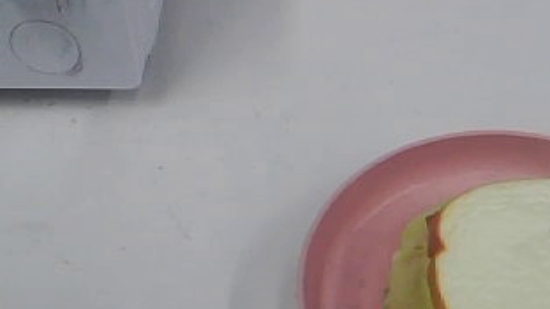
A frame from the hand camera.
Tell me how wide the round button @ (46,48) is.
3.6 cm
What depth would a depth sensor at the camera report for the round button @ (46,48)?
48.1 cm
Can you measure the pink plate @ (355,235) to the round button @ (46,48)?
19.9 cm
